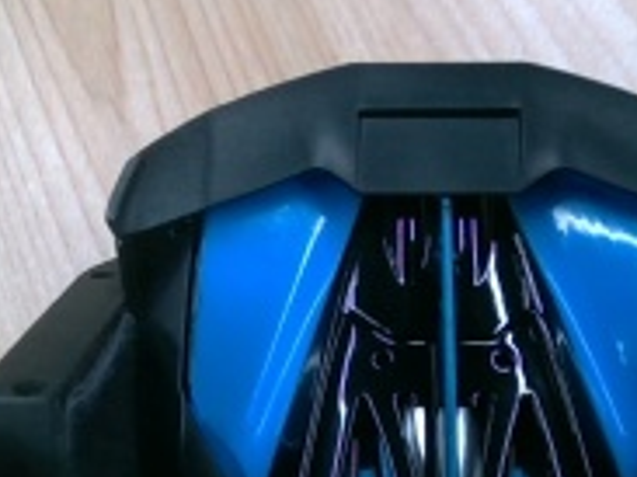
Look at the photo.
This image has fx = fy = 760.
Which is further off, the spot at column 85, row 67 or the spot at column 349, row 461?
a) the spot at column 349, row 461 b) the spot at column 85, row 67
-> b
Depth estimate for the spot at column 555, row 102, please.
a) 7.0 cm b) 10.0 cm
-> a
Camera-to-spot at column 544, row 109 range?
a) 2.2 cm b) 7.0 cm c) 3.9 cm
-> b
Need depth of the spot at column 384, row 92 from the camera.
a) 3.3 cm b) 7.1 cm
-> b
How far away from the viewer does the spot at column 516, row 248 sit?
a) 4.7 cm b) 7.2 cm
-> b
